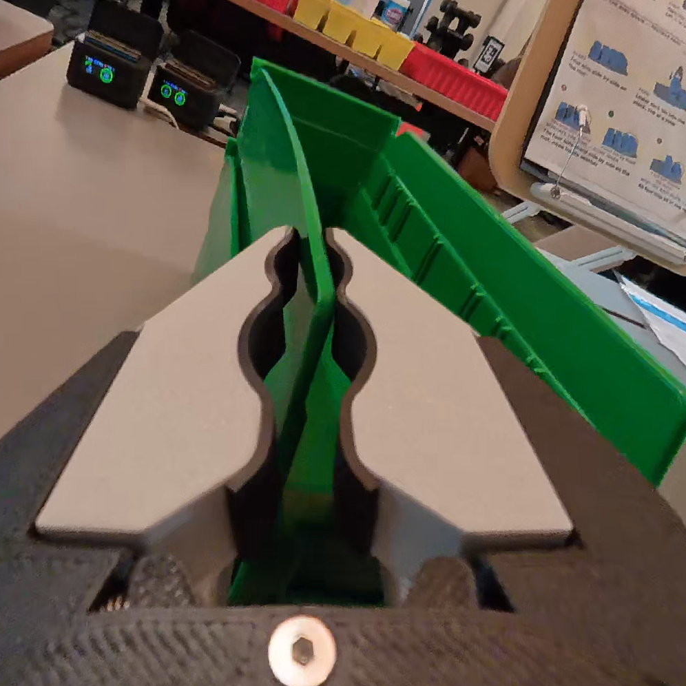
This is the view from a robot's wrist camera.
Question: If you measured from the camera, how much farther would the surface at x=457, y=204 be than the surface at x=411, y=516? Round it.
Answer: 19cm

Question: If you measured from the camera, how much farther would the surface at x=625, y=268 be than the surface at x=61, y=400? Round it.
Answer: 277cm

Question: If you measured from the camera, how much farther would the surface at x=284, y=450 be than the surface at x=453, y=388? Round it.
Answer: 4cm

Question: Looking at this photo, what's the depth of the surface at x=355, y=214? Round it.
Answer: 36cm

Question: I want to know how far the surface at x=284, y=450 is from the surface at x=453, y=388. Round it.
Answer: 6cm

